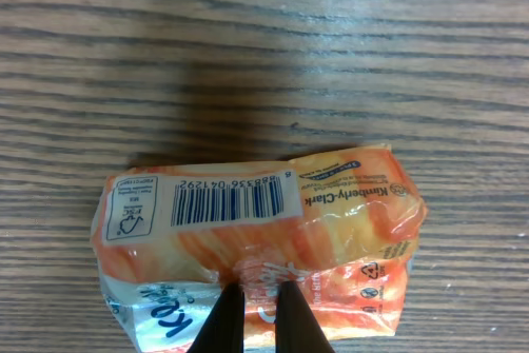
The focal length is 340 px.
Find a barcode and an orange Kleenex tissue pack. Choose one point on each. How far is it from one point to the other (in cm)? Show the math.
Barcode: at (227, 202), depth ≈ 8.6 cm
Orange Kleenex tissue pack: at (309, 220), depth ≈ 8.2 cm
Gap across the image ≈ 2.0 cm
Depth gap = 8.6 − 8.2 = 0.4 cm
Distance = √(gap across the image² + depth gap²) = √(2.0² + 0.4²) = 2.0 cm
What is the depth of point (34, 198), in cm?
10.5
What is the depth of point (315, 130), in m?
0.100
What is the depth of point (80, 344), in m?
0.122
